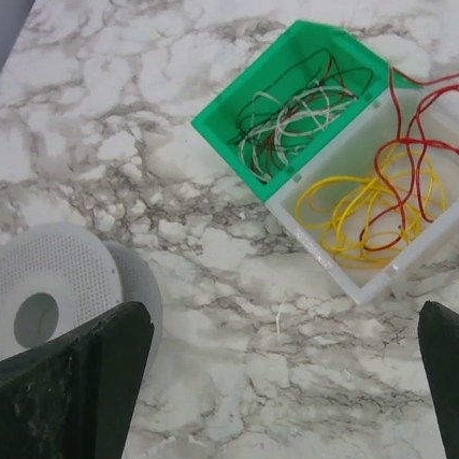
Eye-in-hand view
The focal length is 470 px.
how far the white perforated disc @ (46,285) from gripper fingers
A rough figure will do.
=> About 39 cm.
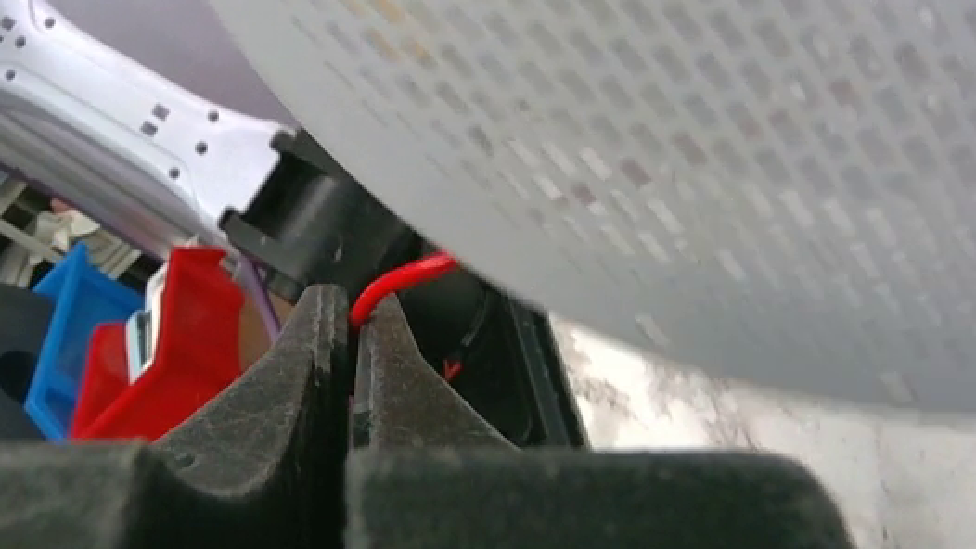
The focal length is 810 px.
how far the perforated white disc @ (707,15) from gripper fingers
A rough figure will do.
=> About 9 cm.
